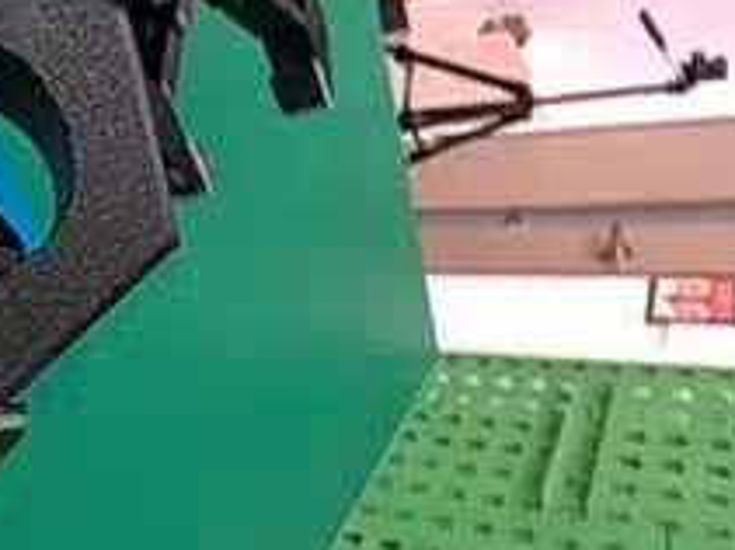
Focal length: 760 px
Operator: Judging by depth only, is point (444, 214) nearer to the viewer than point (280, 238)?
Robot: No
Operator: Judging by depth only, is point (541, 15) nearer to the viewer than point (350, 120)?
Robot: No
Operator: Judging by depth only, is point (259, 147) nearer to the viewer than point (130, 496)?
Robot: No
Operator: Estimate how far from the lens point (538, 8) is.
Robot: 2636 mm
Operator: Could you tell me how far apart point (259, 147) and point (444, 214) really are?
Robot: 1329 mm
